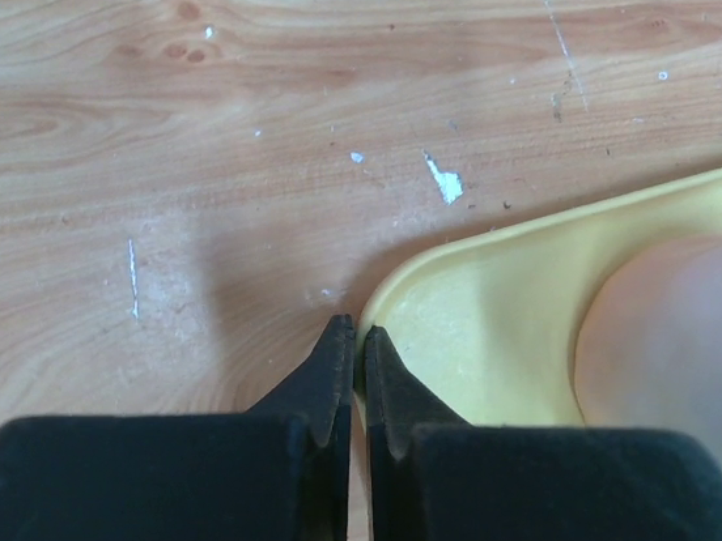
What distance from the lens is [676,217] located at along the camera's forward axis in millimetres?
166

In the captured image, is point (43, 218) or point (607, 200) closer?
point (43, 218)

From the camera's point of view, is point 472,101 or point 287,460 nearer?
point 287,460

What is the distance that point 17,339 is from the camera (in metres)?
0.137

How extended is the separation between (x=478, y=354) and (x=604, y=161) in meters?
0.074

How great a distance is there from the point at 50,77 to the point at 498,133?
124 millimetres

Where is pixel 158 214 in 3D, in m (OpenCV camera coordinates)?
(-0.055, -0.015, 0.139)

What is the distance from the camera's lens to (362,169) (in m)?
0.148

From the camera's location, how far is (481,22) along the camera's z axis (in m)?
0.149

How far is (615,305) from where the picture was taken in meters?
0.156

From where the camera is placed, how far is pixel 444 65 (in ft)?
0.487

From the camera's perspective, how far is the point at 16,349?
0.137m

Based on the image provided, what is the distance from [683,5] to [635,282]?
90 mm

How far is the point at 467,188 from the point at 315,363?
7.7cm

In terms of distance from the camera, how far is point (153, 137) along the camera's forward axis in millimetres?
136

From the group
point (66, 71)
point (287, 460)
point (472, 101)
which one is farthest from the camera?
point (472, 101)

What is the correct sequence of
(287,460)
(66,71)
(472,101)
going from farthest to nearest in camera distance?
1. (472,101)
2. (66,71)
3. (287,460)

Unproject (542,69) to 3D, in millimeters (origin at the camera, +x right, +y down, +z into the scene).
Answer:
(55, -61, 154)

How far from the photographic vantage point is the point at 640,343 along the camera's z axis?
14.4 cm

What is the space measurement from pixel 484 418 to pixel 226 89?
0.409 feet

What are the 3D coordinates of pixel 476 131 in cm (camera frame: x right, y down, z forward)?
(3.5, -4.2, 15.3)

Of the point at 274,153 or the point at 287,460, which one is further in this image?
the point at 274,153

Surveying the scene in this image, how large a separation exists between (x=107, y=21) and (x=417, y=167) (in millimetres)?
91
